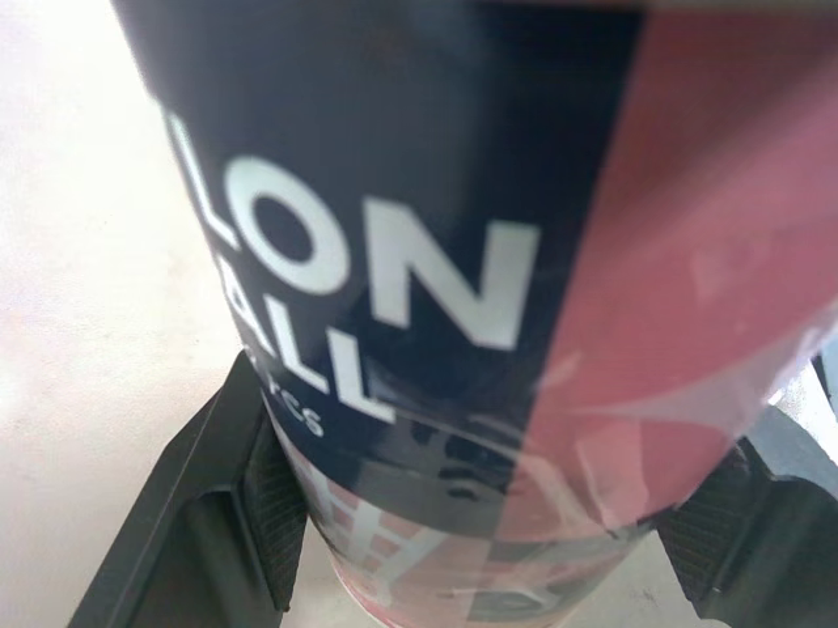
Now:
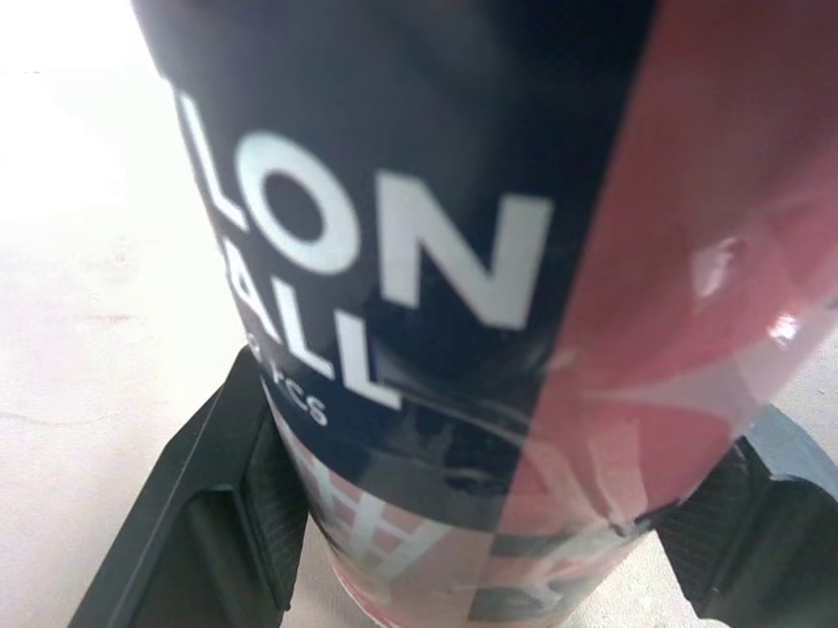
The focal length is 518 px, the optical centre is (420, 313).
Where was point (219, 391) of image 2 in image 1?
on the gripper
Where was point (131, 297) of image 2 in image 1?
out of view
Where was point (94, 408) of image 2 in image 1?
out of view
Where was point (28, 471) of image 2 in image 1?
out of view
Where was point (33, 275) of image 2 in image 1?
out of view
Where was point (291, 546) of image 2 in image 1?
on the gripper
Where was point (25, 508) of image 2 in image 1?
out of view
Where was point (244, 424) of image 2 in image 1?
on the gripper
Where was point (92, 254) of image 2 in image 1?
out of view
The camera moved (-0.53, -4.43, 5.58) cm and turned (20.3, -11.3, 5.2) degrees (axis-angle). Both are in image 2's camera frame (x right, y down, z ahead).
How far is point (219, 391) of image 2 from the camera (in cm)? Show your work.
Match in image 1: it moves with the camera, so can't triangulate
Estimated depth ≈ 7.1 cm
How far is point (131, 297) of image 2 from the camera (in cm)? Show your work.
Match in image 1: out of view, so can't triangulate
Estimated depth ≈ 14.3 cm
